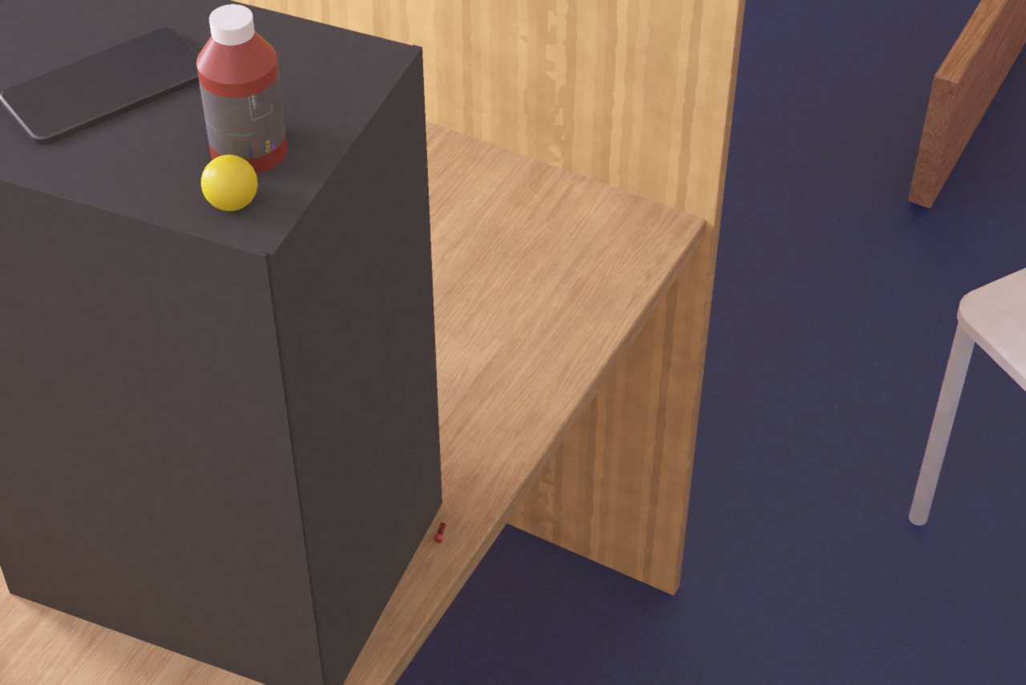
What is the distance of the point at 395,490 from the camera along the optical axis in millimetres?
1685

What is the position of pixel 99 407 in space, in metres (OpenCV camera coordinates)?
(-0.339, 0.053, 1.478)

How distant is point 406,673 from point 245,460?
1.20 m

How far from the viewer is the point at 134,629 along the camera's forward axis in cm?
172.0

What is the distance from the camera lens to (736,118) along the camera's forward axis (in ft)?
11.34

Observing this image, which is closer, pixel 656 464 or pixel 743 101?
pixel 656 464

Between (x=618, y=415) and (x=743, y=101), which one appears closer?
(x=618, y=415)

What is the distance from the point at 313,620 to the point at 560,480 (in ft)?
3.55

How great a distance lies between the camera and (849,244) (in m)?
3.21

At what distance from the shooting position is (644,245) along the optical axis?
6.939 ft

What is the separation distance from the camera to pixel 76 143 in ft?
4.43

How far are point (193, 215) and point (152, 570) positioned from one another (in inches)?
18.05

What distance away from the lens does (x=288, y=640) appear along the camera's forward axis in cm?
162.2

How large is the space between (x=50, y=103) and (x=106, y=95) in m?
0.04

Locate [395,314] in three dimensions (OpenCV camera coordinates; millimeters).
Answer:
(-101, -24, 1547)

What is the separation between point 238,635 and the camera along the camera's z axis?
165.1 centimetres

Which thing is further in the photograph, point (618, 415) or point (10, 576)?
point (618, 415)
